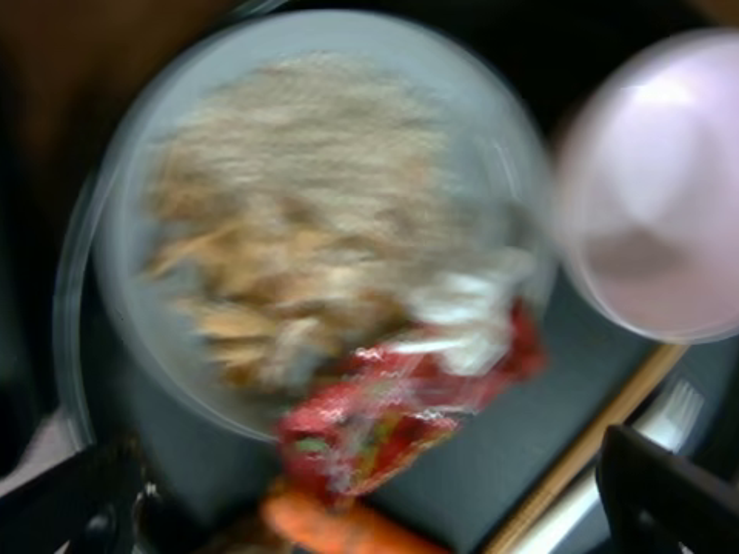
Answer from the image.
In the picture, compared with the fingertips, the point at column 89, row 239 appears higher.
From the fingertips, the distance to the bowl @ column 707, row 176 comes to 24 centimetres.
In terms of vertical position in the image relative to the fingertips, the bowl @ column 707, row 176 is further up.
